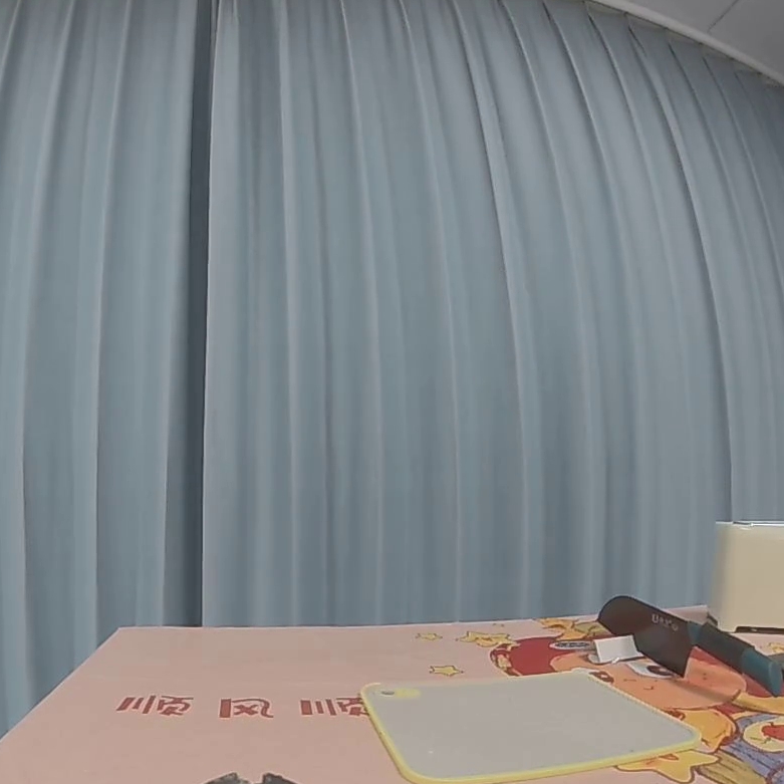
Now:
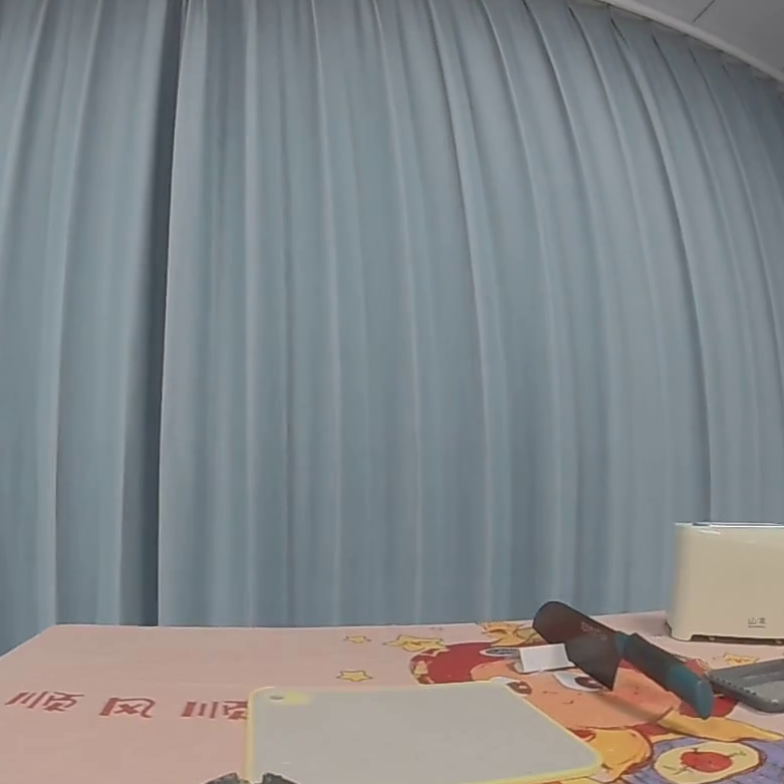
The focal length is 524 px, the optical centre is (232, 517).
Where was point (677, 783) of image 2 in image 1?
[766, 750]
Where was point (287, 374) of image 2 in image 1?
[327, 376]
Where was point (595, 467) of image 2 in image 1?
[622, 467]
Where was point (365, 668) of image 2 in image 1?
[453, 662]
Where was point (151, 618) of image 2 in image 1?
[194, 620]
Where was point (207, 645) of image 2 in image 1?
[291, 645]
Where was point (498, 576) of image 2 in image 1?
[533, 575]
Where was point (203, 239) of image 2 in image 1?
[242, 241]
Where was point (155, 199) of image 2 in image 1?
[192, 200]
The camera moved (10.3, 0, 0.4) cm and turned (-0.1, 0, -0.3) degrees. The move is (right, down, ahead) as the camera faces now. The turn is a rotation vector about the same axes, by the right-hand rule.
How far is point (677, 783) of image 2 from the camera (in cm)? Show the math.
In image 1: (766, 750)
Lens distortion: too large to triangulate
Depth by eye: about 25.5 cm
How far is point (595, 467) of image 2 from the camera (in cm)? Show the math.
In image 1: (622, 467)
Lens distortion: too large to triangulate
Depth by eye: about 126.4 cm
